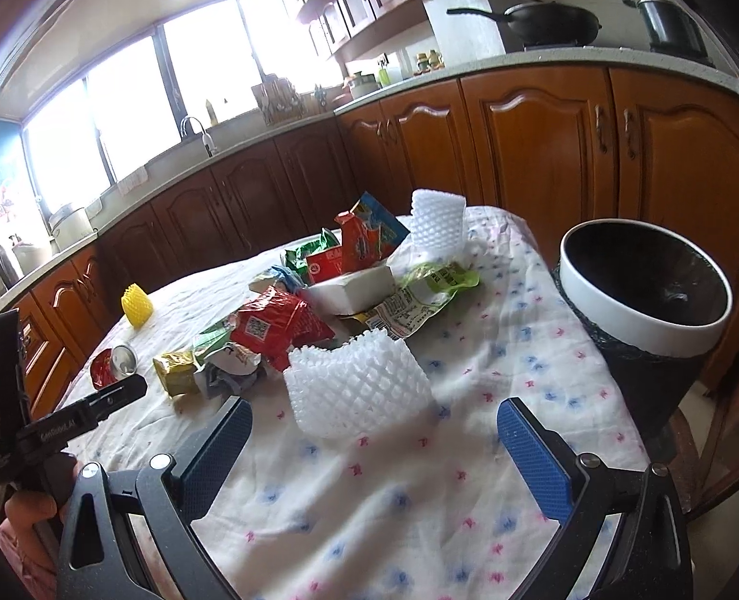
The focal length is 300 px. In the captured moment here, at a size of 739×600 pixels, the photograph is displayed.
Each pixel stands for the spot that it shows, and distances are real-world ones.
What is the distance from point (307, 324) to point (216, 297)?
222 millimetres

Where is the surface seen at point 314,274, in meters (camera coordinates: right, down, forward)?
(-0.052, -0.025, 0.279)

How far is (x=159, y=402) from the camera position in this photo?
218mm

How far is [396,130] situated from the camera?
97.3cm

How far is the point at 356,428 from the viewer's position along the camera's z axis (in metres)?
0.15

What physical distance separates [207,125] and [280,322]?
187.3cm

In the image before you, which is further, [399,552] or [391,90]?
[391,90]

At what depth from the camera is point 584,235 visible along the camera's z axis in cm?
24.6

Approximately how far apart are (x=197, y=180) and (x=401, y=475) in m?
1.45

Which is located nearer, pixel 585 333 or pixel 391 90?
pixel 585 333

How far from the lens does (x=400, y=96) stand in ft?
2.77

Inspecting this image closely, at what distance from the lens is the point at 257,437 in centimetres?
17.0

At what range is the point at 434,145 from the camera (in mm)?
857

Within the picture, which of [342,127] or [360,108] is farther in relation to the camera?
[342,127]

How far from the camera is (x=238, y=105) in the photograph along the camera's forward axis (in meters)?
1.44

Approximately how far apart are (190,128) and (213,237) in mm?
858

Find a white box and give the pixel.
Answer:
(353, 289)

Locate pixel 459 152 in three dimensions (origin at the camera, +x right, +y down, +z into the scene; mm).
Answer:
(269, -449, 783)

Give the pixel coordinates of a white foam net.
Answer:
[358,387]
